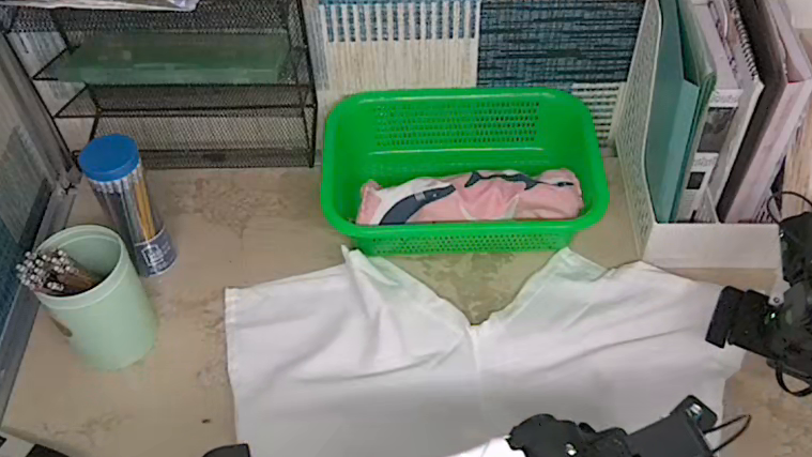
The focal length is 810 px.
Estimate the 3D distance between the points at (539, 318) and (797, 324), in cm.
34.6
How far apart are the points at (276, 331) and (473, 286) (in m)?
0.263
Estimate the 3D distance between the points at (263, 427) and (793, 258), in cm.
59.8
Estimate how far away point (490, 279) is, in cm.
108.7
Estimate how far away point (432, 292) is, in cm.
105.7
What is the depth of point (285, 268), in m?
1.098
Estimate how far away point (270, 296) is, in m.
1.068
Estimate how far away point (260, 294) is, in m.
1.067
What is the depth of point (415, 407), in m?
0.951
